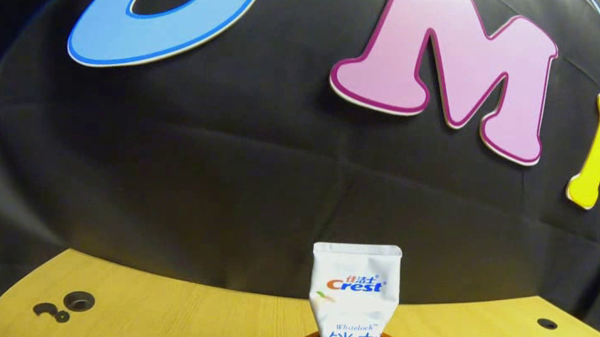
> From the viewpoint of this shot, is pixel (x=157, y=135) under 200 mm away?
no
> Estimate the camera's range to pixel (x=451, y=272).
Maybe 354 mm.
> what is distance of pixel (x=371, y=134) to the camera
I'd say 307 mm.
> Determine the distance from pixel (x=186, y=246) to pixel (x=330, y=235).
Around 197 mm, point to point.
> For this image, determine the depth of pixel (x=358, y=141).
Looks like 308 mm.
